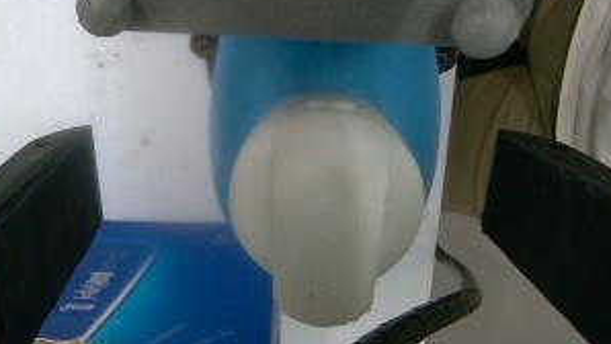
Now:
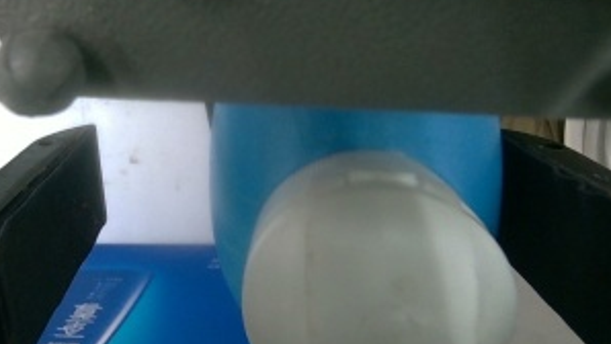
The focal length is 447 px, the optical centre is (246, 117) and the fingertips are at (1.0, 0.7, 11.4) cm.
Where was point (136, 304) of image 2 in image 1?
[146, 272]
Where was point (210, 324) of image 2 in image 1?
[214, 291]
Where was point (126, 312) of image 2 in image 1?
[137, 279]
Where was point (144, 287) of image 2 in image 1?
[154, 259]
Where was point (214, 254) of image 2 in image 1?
[219, 232]
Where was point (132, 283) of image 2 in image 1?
[142, 255]
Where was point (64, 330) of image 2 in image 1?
[81, 293]
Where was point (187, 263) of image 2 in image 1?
[193, 239]
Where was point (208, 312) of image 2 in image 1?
[213, 280]
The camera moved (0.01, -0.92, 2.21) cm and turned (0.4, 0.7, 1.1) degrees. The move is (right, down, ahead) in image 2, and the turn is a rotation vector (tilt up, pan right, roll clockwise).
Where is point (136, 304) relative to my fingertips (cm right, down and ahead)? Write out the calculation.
Match in image 1: (146, 272)
Lens distortion: small
With the camera's turn undone = (146, 272) rotated by (-0.4, -0.7, -1.1) degrees = (143, 278)
Parallax in y = 278 − 304 = -26 px
Pixels from centre = 278 − 117 = 161 px
Depth = (focal length × move down − pixels from centre × move ahead) ÷ parallax = (447 × (-0.92) − 161 × 2.21) ÷ (-26) = (-411.24 − 355.81) ÷ (-26) = -767.05 ÷ (-26) = 29.5 cm
Right of the camera = (x − centre x) × depth ÷ focal length = (136 − 246) × 29.5 ÷ 447 = -7.3 cm
Down from the camera = (y − centre y) × depth ÷ focal length = (304 − 117) × 29.5 ÷ 447 = 12.3 cm
Offset = (right, down, depth) − fingertips = (-7.3, 12.3, 29.5) − (1.0, 0.7, 11.4) = (-8.3, 11.6, 18.1) cm
Would closing now pinch that exact spot? no
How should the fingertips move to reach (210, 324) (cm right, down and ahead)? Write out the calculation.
Match in image 1: (214, 291)
Lens distortion: small
With the camera's turn undone = (214, 291) rotated by (-0.4, -0.7, -1.1) degrees = (212, 295)
Parallax in y = 295 − 324 = -29 px
Pixels from centre = 295 − 117 = 178 px
Depth = (focal length × move down − pixels from centre × move ahead) ÷ parallax = (447 × (-0.92) − 178 × 2.21) ÷ (-29) = (-411.24 − 393.38) ÷ (-29) = -804.62 ÷ (-29) = 27.7 cm
Right of the camera = (x − centre x) × depth ÷ focal length = (210 − 246) × 27.7 ÷ 447 = -2.2 cm
Down from the camera = (y − centre y) × depth ÷ focal length = (324 − 117) × 27.7 ÷ 447 = 12.8 cm
Offset = (right, down, depth) − fingertips = (-2.2, 12.8, 27.7) − (1.0, 0.7, 11.4) = (-3.2, 12.1, 16.3) cm
Would closing now pinch that exact spot? no
